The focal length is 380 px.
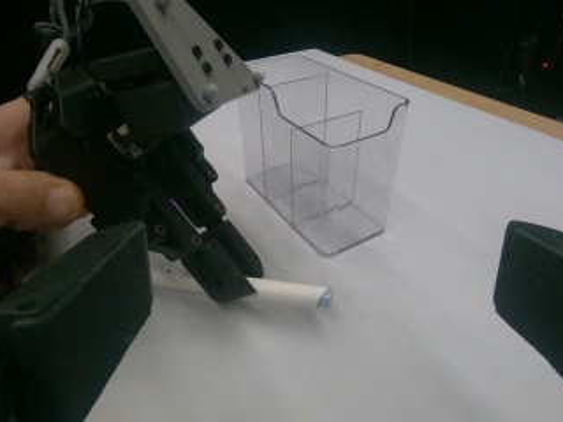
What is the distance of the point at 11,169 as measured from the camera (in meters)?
0.194

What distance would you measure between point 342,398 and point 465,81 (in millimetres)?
2033

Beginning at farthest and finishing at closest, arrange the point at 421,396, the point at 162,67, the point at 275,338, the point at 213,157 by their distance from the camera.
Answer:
the point at 213,157 → the point at 275,338 → the point at 421,396 → the point at 162,67

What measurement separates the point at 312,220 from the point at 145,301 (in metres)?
0.183

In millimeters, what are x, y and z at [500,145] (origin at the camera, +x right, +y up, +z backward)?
(232, 70, -403)

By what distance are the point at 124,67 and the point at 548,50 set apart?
2354 mm

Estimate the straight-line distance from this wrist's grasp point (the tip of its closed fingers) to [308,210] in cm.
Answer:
14.7

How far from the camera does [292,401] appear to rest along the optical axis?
18.5cm

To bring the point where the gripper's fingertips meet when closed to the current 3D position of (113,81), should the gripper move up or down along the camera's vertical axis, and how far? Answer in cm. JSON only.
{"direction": "up", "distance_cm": 6.1}

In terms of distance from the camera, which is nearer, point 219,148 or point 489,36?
point 219,148

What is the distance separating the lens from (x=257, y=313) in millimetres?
228

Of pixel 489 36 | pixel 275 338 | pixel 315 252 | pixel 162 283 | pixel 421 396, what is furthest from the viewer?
pixel 489 36

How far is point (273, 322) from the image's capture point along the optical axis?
223 mm

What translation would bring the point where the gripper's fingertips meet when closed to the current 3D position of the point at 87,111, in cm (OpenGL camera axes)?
(-9.1, 4.8, -4.8)

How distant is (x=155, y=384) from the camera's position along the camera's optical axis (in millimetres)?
192

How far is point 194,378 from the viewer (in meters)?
0.194

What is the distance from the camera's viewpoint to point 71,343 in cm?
5.9

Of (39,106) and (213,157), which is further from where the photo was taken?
(213,157)

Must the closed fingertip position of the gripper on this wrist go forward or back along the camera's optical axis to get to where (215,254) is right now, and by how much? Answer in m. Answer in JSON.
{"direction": "forward", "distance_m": 0.089}

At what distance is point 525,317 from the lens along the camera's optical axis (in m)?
0.080

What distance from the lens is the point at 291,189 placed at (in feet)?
0.888

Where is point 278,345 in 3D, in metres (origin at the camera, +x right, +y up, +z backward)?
(-0.001, -0.074, -0.211)

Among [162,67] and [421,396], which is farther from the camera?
[421,396]

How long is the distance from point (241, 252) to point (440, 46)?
75.41 inches

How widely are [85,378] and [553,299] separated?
0.086 metres

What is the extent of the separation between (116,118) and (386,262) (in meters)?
0.189

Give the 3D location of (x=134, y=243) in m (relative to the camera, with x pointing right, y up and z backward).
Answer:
(-0.030, -0.007, -0.077)
